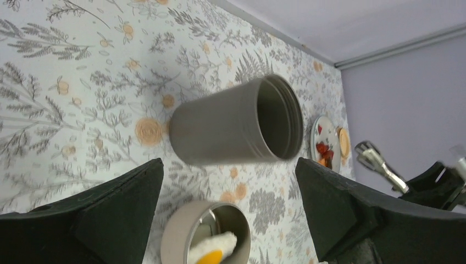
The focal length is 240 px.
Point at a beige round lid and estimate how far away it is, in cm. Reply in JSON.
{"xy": [345, 147], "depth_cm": 86.9}
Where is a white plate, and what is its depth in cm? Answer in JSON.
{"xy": [327, 136], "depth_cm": 75.9}
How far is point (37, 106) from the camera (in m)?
0.232
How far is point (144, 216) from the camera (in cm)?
11.7
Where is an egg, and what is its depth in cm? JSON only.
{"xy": [214, 248], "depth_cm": 30.3}
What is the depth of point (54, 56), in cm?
24.7
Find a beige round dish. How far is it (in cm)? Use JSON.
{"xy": [196, 211], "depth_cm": 29.8}
